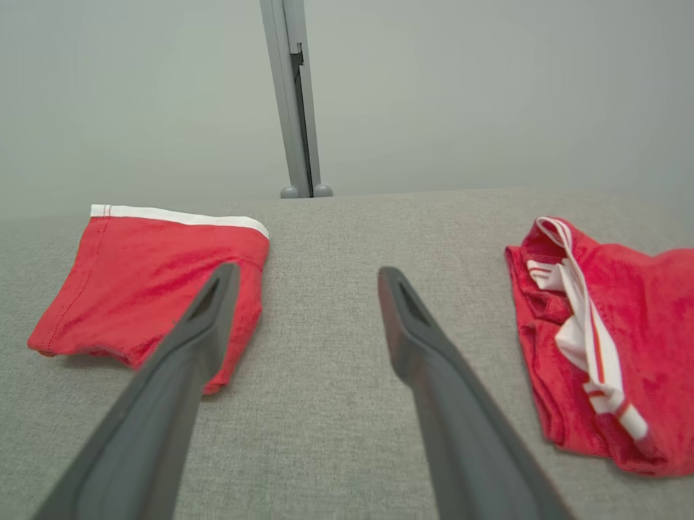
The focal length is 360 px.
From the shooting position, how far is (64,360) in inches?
9.25

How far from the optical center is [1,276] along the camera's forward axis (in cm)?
32.6

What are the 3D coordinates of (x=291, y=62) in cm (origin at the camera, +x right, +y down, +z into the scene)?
(-9.5, -34.0, 59.4)

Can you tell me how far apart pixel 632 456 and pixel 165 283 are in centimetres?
28.5

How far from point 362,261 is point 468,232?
0.362ft

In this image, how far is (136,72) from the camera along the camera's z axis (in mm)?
597

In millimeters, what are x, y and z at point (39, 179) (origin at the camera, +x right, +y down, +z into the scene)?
(-713, -188, 739)

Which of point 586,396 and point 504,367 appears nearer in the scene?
point 586,396

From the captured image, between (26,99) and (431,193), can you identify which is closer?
(431,193)

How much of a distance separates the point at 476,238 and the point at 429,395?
0.944 ft

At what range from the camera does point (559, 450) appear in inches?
7.39

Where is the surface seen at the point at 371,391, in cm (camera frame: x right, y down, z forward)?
(1.4, 7.8, 21.4)

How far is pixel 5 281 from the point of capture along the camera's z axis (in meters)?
0.318

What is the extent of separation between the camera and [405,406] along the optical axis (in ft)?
0.679

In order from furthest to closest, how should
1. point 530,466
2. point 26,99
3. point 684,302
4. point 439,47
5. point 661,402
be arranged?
point 26,99
point 439,47
point 684,302
point 661,402
point 530,466

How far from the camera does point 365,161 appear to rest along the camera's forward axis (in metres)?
0.691

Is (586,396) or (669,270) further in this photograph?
(669,270)

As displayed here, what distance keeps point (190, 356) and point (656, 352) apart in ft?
0.799

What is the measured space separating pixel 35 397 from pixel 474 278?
1.077 feet

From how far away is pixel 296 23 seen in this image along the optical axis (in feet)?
1.812

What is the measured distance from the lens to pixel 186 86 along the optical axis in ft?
2.004

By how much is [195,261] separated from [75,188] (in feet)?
2.376

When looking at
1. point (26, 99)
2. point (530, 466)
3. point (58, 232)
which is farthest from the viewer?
point (26, 99)
